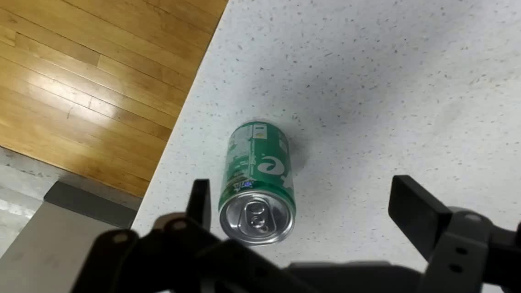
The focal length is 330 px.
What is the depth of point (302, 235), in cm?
39.4
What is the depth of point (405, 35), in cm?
26.2
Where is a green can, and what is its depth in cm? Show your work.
Pixel: (258, 202)
Opposite edges: (222, 182), (292, 182)
Span in the image = 292 − 222 = 70 px
True span ≈ 5.2 cm
Depth = focal length × true span / span in the image = 330 × 5.2 / 70 = 24.5 cm
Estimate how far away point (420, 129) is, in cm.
30.7
